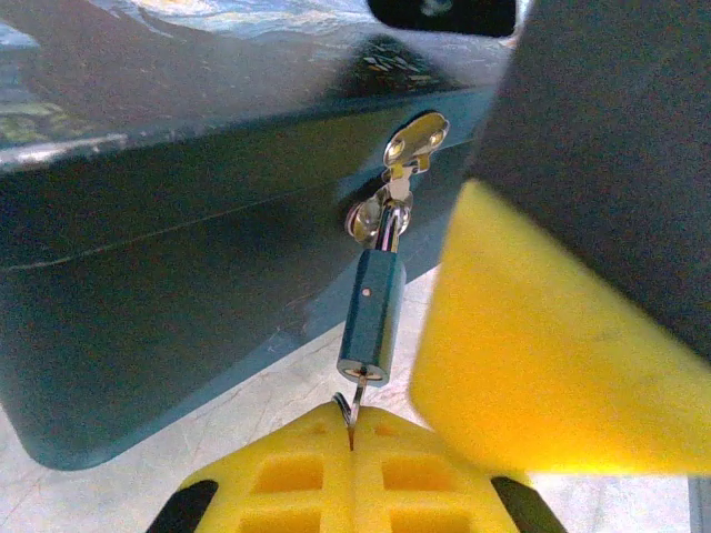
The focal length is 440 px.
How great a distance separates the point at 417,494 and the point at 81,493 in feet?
0.326

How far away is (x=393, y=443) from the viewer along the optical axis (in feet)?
0.243

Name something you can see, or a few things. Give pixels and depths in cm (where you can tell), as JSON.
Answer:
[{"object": "thin key", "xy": [358, 396]}, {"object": "silver hasp", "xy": [383, 218], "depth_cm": 10.2}, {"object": "small bluish padlock", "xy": [372, 317], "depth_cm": 8.8}, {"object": "dark blue printed box", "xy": [167, 279], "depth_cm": 7.8}]

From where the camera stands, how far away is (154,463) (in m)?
0.124

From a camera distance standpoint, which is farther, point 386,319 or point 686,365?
point 386,319

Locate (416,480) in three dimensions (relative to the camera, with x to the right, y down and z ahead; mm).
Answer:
(11, 35, 72)

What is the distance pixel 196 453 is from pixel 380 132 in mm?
106

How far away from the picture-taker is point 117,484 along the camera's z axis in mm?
117

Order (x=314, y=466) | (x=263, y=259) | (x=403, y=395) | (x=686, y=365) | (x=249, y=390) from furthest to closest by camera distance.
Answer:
(x=403, y=395) → (x=249, y=390) → (x=263, y=259) → (x=314, y=466) → (x=686, y=365)

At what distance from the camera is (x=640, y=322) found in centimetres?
3.7

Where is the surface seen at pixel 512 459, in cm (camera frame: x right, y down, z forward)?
(2.0, 2.4, 5.4)

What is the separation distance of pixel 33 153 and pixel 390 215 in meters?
0.069

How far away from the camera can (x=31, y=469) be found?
0.112 m

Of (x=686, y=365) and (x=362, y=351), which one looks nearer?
(x=686, y=365)

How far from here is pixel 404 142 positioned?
95mm

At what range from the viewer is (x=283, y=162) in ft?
0.242

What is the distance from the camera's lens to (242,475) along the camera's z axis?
6.5 cm

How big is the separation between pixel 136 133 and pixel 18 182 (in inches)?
0.55
